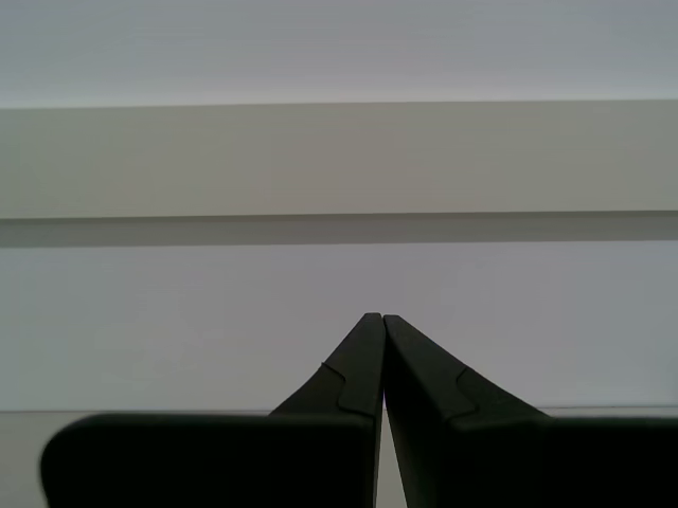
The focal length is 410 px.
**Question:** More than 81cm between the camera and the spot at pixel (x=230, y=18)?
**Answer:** no

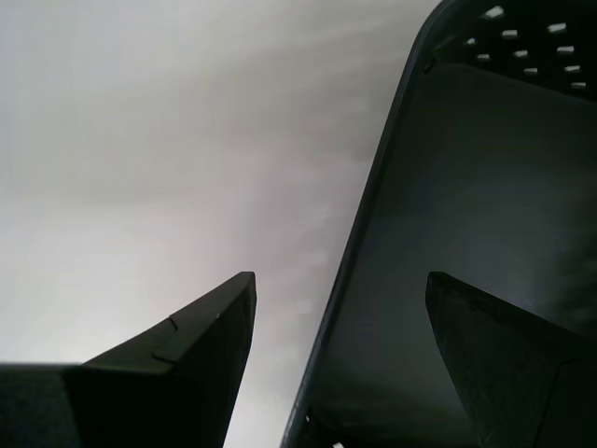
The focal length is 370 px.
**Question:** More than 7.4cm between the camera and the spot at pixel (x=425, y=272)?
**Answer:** yes

